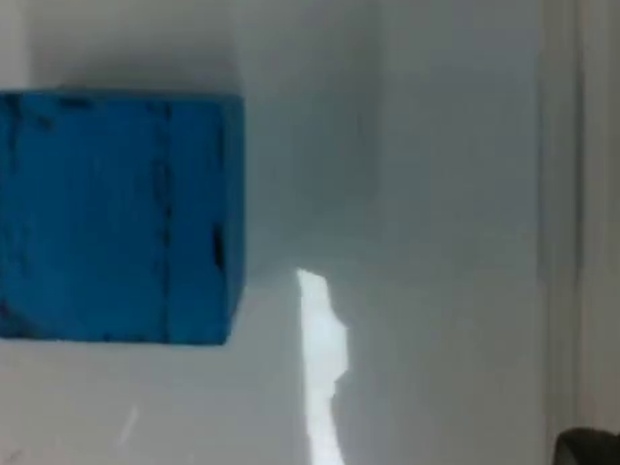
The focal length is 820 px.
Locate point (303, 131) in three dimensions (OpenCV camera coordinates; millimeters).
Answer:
(-2, -26, 214)

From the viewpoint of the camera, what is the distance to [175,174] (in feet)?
0.552

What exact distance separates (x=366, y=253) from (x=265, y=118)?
0.044 metres

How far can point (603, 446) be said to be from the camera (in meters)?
0.110

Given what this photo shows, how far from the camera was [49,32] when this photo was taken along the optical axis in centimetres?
21.2

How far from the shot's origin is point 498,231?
0.217 m

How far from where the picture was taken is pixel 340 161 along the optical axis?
0.215 m

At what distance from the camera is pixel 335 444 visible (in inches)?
8.92

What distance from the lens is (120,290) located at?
171 mm

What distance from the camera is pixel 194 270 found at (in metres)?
0.170

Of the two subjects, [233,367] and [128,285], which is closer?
[128,285]

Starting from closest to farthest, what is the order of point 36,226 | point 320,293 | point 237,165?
point 36,226 → point 237,165 → point 320,293

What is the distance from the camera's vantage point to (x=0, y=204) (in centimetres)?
16.9

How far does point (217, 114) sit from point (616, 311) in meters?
0.122

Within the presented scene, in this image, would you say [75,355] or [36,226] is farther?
[75,355]

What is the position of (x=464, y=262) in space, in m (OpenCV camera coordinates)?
(0.041, 0.008, 0.218)

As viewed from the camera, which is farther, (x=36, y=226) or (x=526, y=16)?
(x=526, y=16)

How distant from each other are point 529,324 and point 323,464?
0.225ft

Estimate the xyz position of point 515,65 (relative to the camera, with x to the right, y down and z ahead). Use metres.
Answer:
(0.052, -0.042, 0.210)

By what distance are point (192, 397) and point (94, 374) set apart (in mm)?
28

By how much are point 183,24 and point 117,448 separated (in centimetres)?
11.7

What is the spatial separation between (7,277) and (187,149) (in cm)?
4.7

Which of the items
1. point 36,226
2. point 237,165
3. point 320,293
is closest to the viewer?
point 36,226
